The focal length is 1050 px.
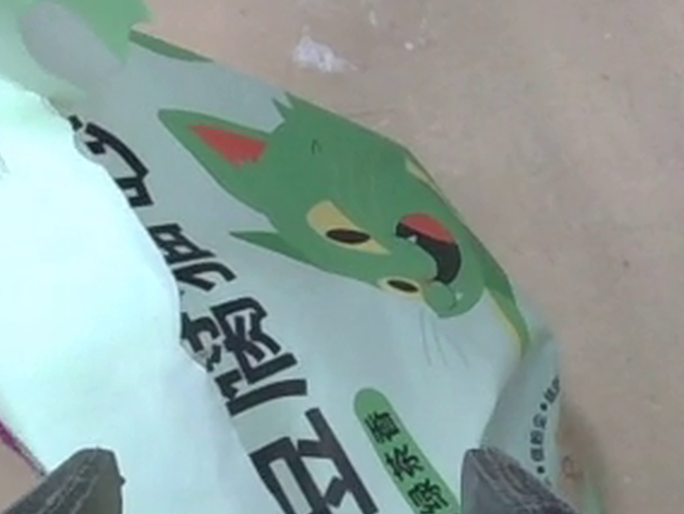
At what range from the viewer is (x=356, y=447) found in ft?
0.682

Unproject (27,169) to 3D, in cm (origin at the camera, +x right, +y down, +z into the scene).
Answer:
(-5.9, -1.6, 19.5)

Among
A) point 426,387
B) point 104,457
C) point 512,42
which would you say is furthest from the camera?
point 512,42

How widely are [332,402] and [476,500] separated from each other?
0.076 meters

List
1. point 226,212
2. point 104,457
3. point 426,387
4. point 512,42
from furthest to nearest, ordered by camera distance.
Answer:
point 512,42 > point 426,387 > point 226,212 > point 104,457

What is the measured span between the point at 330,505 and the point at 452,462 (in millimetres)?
45

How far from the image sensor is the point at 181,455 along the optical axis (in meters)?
0.183

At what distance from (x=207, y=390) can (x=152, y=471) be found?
18 mm

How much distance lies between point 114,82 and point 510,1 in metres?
0.248

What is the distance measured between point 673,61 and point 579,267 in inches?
3.36

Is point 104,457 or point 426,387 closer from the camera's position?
point 104,457

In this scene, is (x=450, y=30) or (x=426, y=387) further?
(x=450, y=30)

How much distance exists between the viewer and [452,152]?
412 mm

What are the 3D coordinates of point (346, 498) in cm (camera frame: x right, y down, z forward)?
(0.1, 4.7, 20.0)

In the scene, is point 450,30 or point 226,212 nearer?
point 226,212

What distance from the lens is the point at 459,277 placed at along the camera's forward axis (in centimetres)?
27.5

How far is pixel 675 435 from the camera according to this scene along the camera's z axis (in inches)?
14.16

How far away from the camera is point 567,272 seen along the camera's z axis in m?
0.387

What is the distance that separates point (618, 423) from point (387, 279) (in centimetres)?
15.5

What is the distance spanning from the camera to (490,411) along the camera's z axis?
25.8cm

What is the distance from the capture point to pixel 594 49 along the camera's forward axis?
409 mm

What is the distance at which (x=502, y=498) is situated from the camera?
0.393 feet

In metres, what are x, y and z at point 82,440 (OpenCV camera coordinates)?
(-0.046, 0.033, 0.182)
